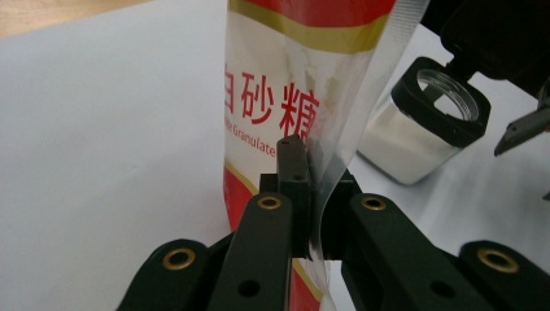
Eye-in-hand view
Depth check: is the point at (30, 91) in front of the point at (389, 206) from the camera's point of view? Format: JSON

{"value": false}

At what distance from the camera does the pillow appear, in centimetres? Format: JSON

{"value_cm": null}

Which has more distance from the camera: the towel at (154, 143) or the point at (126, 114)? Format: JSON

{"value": null}

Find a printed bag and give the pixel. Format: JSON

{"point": [273, 97]}

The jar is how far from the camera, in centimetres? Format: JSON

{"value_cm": 21.5}

